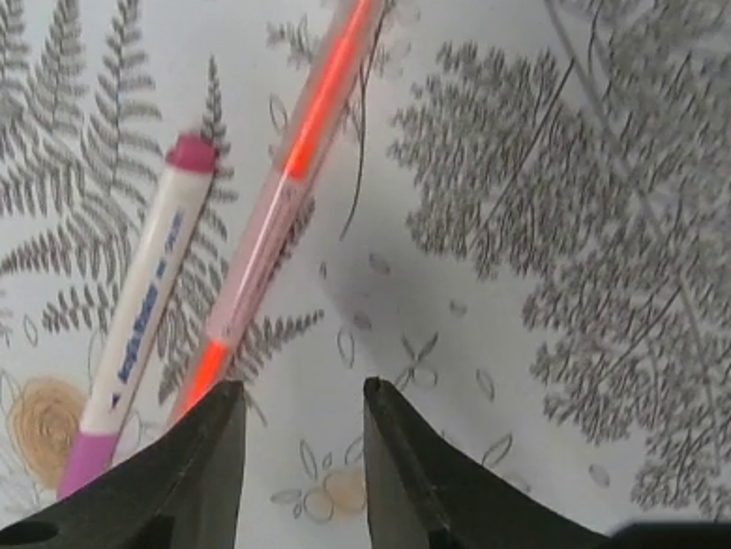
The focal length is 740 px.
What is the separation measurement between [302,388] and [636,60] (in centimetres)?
10.9

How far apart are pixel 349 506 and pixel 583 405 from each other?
68mm

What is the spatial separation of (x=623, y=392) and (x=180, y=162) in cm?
11.7

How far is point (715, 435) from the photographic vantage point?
161mm

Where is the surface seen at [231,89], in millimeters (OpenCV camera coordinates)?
(-33, -46, 182)

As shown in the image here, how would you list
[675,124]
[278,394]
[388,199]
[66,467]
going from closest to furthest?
[675,124]
[388,199]
[278,394]
[66,467]

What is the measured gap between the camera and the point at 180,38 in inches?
7.22

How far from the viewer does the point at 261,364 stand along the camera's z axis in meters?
0.20

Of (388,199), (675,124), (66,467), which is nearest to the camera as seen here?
(675,124)

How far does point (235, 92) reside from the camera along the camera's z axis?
0.18 metres

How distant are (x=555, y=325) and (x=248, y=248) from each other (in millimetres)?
76

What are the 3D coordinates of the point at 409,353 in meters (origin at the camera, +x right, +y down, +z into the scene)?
(0.011, 0.019, 0.181)

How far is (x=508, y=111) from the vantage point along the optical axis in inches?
6.36

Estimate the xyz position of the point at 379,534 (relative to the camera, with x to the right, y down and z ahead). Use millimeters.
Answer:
(2, 44, 122)

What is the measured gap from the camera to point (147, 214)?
0.650 feet

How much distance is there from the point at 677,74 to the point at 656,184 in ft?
0.07

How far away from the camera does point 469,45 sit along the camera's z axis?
6.35 inches

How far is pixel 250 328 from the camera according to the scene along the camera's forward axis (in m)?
0.20

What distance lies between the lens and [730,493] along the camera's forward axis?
16.3cm

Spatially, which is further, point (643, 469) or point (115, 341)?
point (115, 341)

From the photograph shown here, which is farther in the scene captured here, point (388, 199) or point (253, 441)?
point (253, 441)

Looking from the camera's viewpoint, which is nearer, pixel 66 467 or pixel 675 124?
pixel 675 124

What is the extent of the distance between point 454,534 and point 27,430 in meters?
0.20
